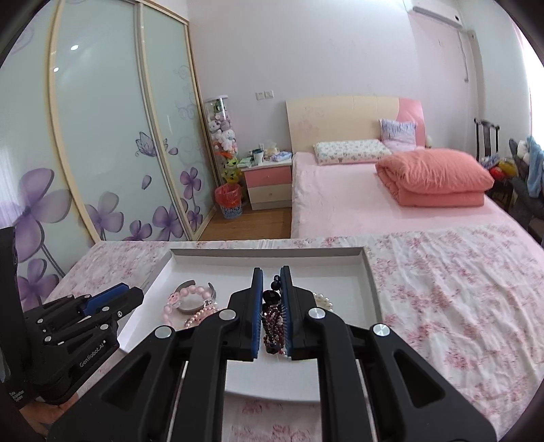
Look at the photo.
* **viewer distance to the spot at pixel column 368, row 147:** 5.3ft
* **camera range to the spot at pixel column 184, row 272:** 1.1ft
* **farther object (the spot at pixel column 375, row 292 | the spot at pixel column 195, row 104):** the spot at pixel column 195, row 104
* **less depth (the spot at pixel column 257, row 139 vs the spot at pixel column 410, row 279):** the spot at pixel column 410, row 279
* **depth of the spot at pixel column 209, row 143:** 6.9ft
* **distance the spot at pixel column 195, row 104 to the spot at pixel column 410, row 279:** 7.4ft
